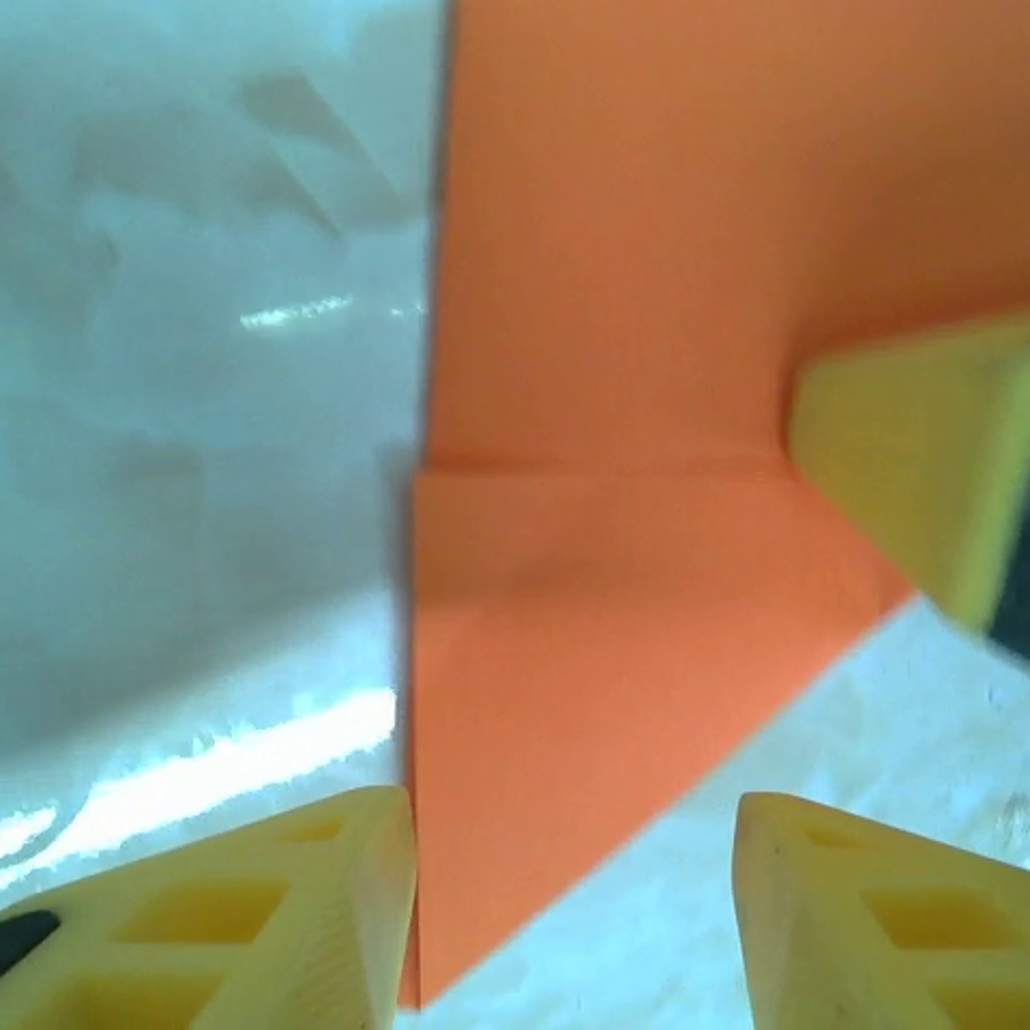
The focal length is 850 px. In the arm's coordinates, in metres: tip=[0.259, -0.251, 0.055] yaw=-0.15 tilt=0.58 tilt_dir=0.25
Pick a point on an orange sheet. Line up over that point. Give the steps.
Orange sheet: pixel (704, 194)
Where the gripper would land: (437, 692)
Gap right in the picture: about 0.044 m
Gap up in the picture: about 0.073 m
Picture right, in the arm's axes = (cos(yaw), sin(yaw)) = (cos(-0.15), sin(-0.15)) = (0.989, -0.149)
Picture up, in the arm's axes = (-sin(yaw), cos(yaw)) = (0.149, 0.989)
Move = gap right * picture right + gap up * picture up = 0.044 * (0.989, -0.149) + 0.073 * (0.149, 0.989) = (0.054, 0.066) m
New position = tip + move = (0.259, -0.251) + (0.054, 0.066) = (0.313, -0.185) m
Distance to move = sqrt(0.054^2 + 0.066^2) = 0.085 m
Lined up to begin with (within 0.02 m)? 0.085 >= 0.02, so no
